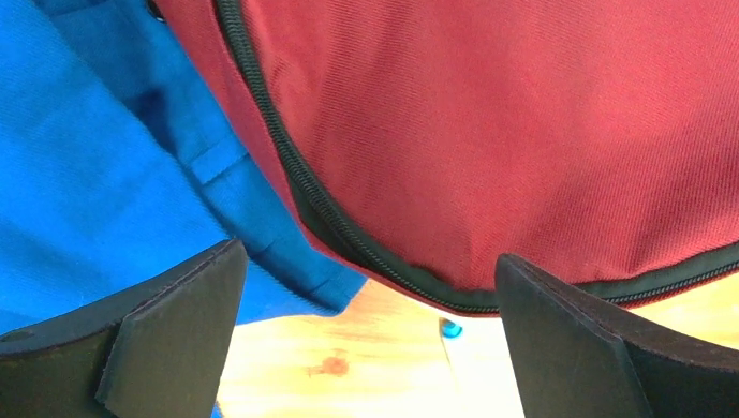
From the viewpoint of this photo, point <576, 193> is 18.2 centimetres away.
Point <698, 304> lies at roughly 28.6 centimetres from the camera.
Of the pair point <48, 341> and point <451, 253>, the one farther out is point <451, 253>.
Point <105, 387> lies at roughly 7.4 centimetres from the camera.
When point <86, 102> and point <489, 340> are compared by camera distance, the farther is point <489, 340>.
